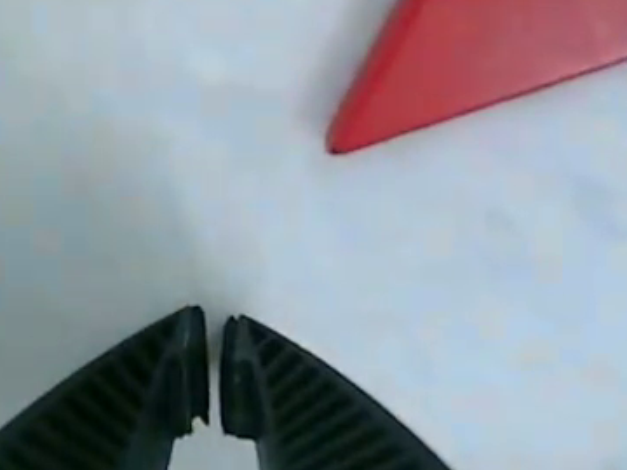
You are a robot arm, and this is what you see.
how about the surface at column 2, row 404, is it farther than 97 mm from the camera

yes

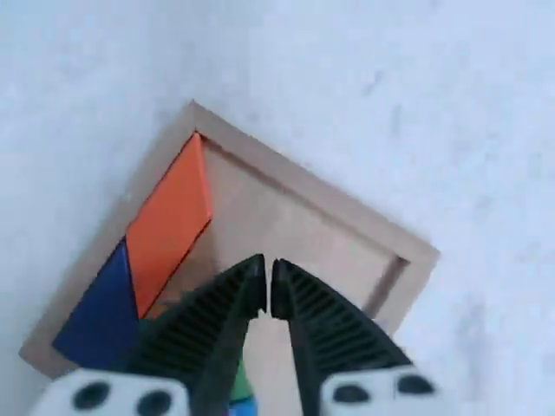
how about the surface at column 367, row 126, is it farther than 200 mm from the camera

no

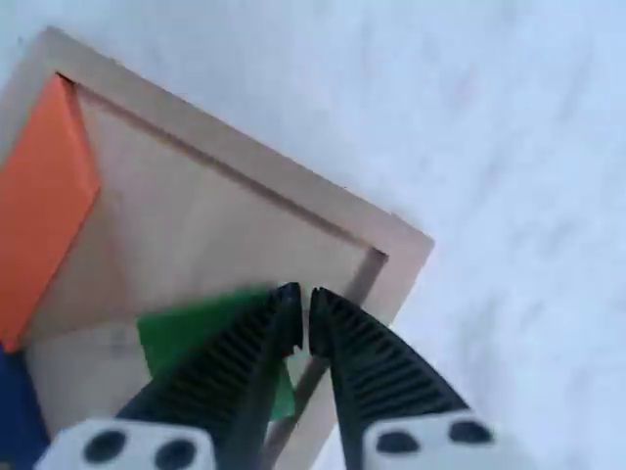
how about the surface at column 79, row 433, is it farther than 100 mm from the camera

no

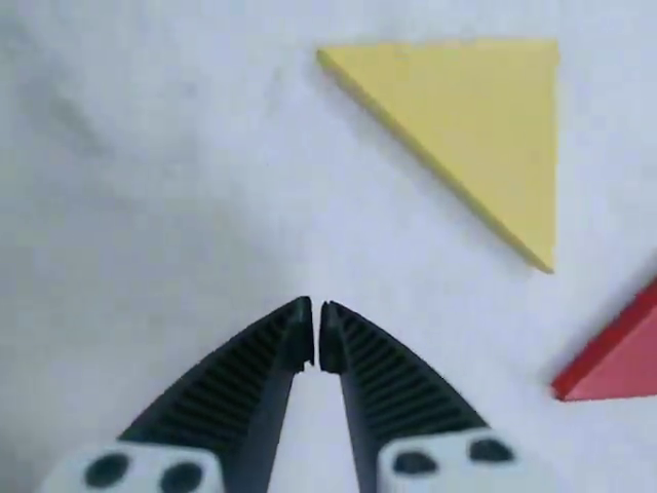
how about the surface at column 202, row 473, is it farther than 30 mm from the camera

yes

